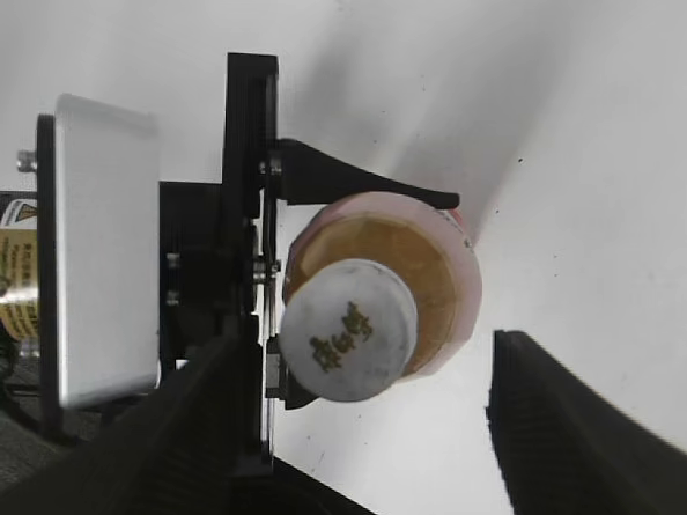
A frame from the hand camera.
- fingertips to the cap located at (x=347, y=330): 1.0in
